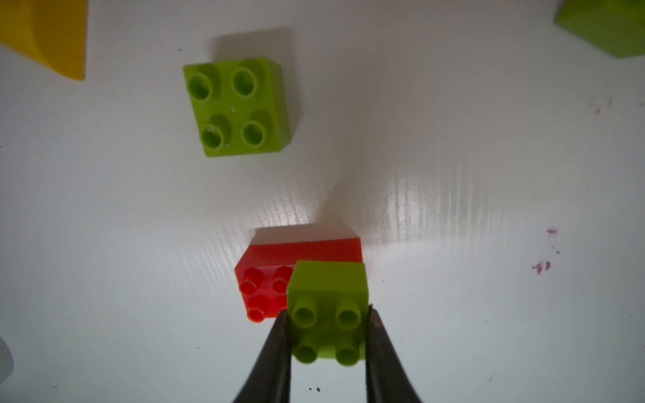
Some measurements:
Input: Quick one: depth of the spot at (x=518, y=152)?
Output: About 10.6 centimetres
Input: Estimate how far from the lens the spot at (x=143, y=123) is.
Output: About 10.7 centimetres
Input: Along the viewing direction, how far away is the spot at (x=253, y=143)?
Output: About 8.9 centimetres
Input: I want to know how far the spot at (x=95, y=332) is from the camera.
Output: About 15.3 centimetres
Input: Which would the camera see as farther away: the spot at (x=97, y=214) or the spot at (x=237, y=22)?
Output: The spot at (x=97, y=214)
Input: Guess how far the spot at (x=77, y=221) is from the lens.
Output: About 12.6 centimetres
Input: how far the spot at (x=77, y=221) from the spot at (x=518, y=152)
Output: About 23.2 centimetres
